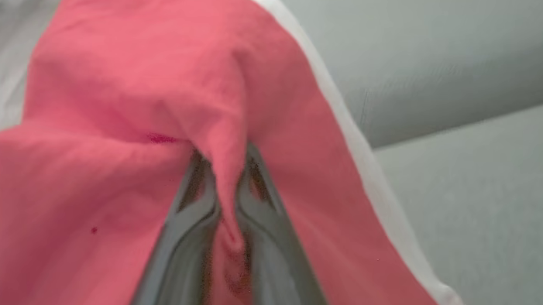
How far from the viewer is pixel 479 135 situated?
0.382 m

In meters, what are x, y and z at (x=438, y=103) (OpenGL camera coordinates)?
(0.222, 0.067, -0.530)

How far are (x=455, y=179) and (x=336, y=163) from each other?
0.248 m

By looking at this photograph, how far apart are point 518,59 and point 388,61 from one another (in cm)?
16.7

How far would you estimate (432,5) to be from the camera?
1.975 feet

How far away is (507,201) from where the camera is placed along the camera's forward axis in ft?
1.016

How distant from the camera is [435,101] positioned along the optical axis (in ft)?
1.734

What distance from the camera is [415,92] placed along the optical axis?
1.719 ft

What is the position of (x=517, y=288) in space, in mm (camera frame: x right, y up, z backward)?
(153, -85, -258)

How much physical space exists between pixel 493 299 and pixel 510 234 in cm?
5.6

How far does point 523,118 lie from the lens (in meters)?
0.395

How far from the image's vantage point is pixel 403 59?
21.12 inches

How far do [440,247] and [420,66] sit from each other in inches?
12.31

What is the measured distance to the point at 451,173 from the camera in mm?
343

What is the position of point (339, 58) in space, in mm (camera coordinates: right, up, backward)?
(103, 144, -580)

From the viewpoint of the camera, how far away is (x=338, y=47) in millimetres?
596
